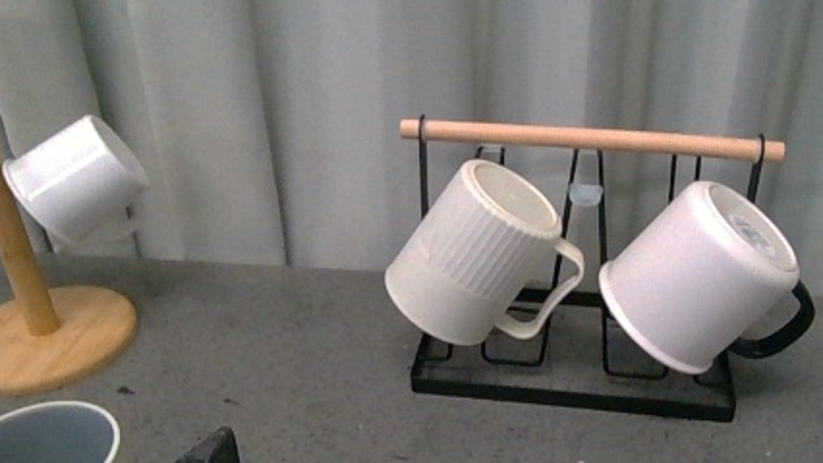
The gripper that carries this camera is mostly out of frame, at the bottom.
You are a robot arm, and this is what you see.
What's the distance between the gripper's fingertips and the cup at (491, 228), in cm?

approx 36.0 centimetres

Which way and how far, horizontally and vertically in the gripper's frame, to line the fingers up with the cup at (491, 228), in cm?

0.1 centimetres to the left / 13.5 centimetres down

